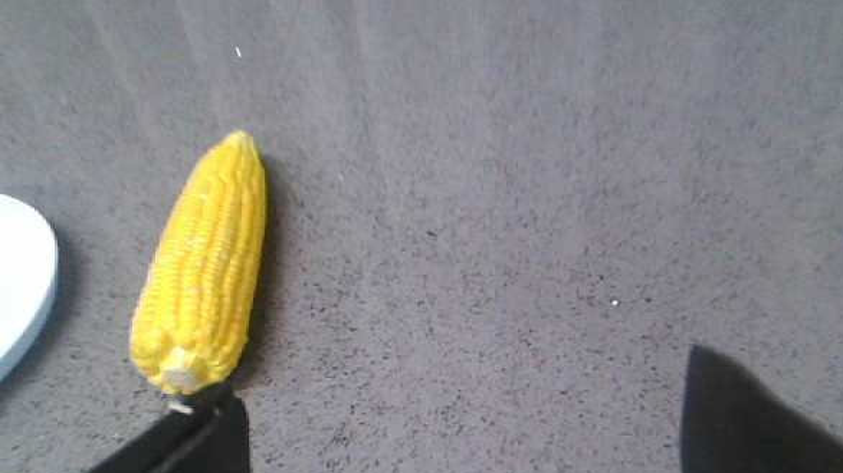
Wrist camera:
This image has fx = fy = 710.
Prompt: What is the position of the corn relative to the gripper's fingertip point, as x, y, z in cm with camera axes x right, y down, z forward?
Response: -11.9, 0.7, 19.6

